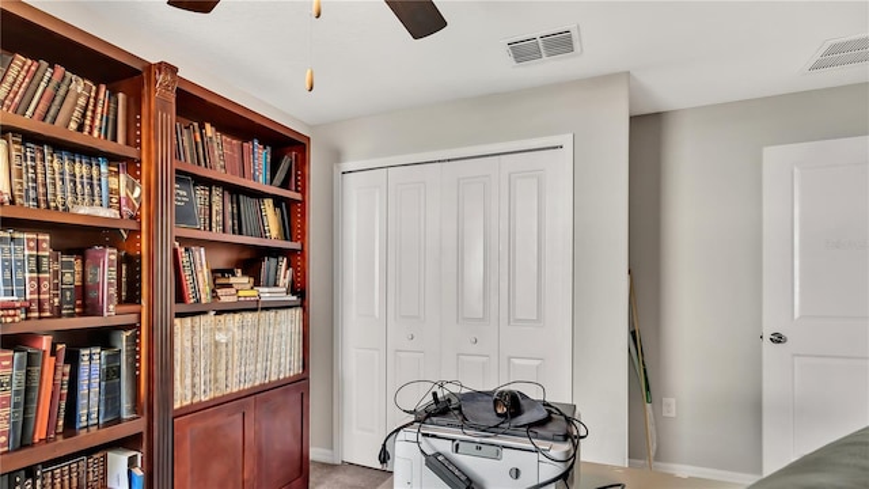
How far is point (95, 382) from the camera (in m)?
1.668
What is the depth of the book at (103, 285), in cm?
169.7
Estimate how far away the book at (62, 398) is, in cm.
159.9
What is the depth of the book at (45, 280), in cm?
155.1
